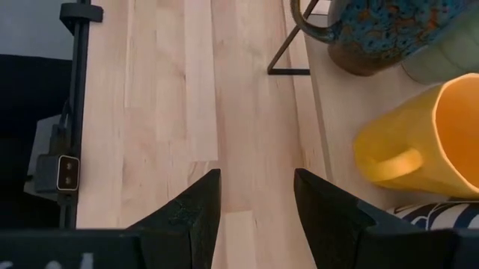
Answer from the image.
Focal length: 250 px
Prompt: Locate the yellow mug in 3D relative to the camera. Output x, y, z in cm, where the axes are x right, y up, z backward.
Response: (12.6, -0.8, -17.1)

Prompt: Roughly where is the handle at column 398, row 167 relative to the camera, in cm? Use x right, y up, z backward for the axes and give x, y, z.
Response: (11.1, -2.2, -16.8)

